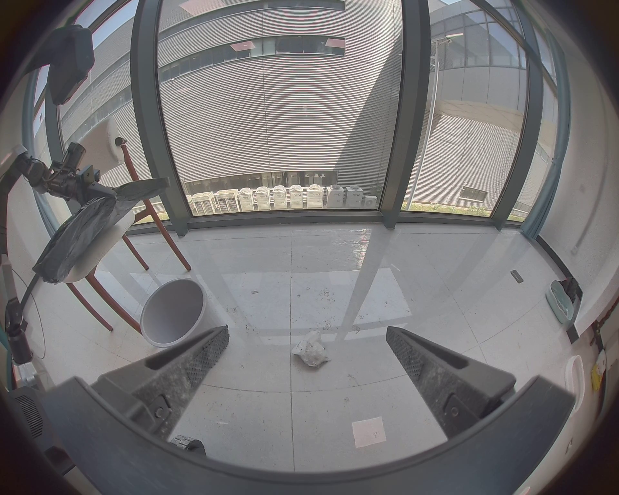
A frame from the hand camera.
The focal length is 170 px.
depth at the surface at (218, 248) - 35.6 inches
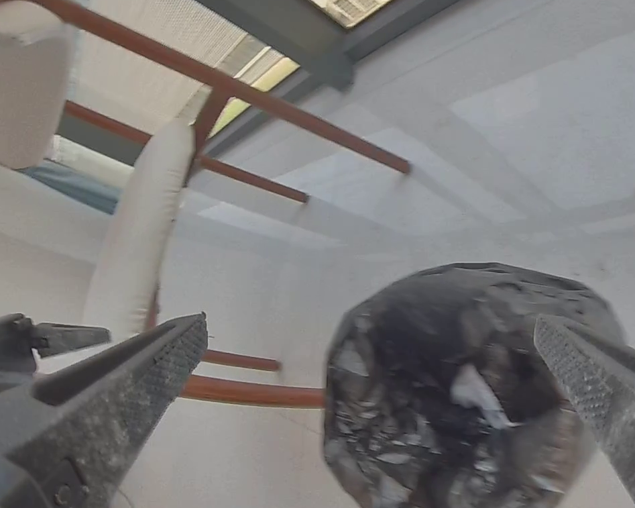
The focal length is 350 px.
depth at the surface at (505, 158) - 19.2 inches
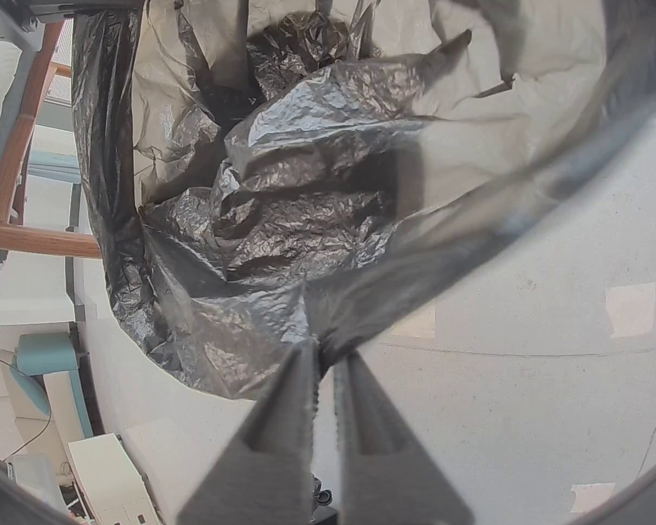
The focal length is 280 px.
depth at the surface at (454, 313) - 13.2 inches
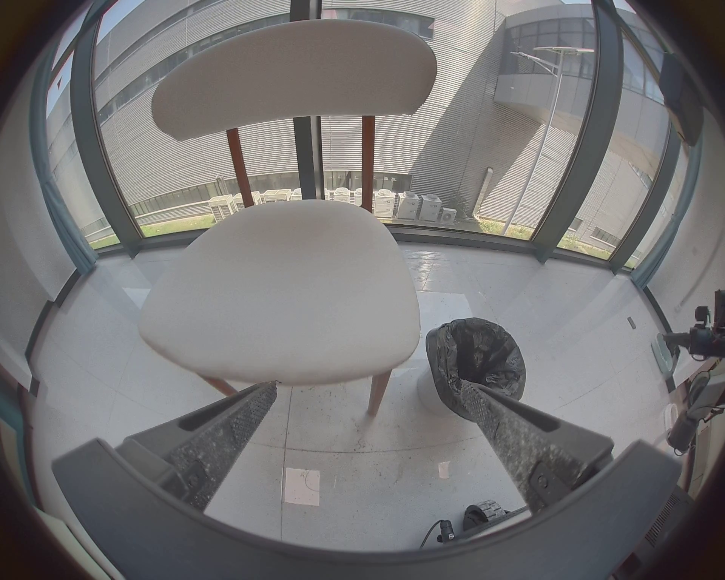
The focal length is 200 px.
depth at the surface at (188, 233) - 36.0 inches
